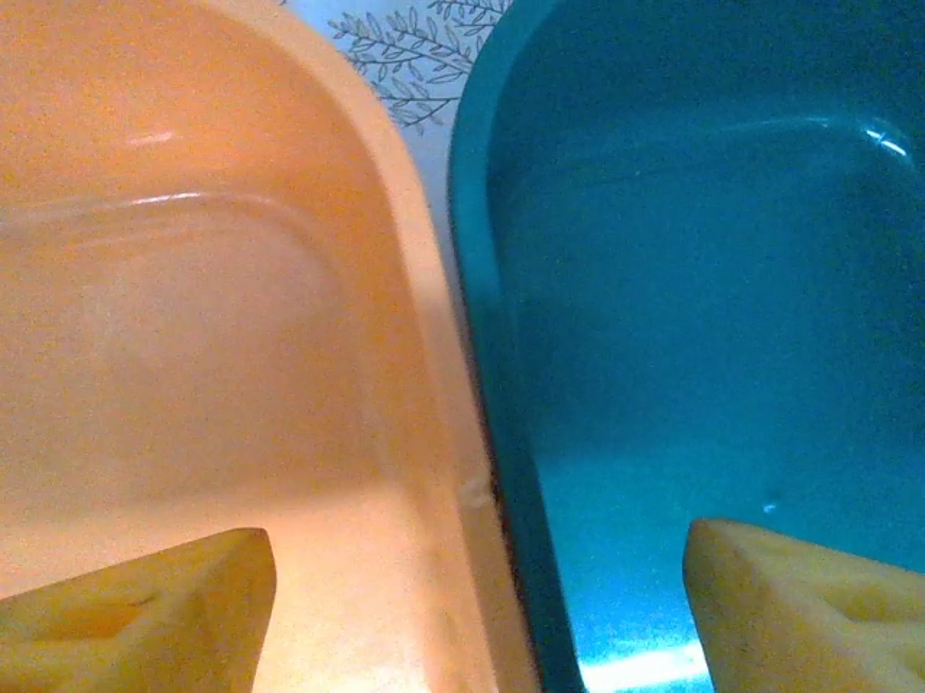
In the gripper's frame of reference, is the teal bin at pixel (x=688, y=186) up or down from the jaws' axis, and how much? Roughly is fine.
44 mm up.
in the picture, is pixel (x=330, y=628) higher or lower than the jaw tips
Lower.
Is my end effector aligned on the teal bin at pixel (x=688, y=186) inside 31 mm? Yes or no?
No.
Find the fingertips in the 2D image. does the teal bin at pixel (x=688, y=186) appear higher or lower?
Higher.
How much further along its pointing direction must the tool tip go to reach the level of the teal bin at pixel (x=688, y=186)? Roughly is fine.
91 mm.
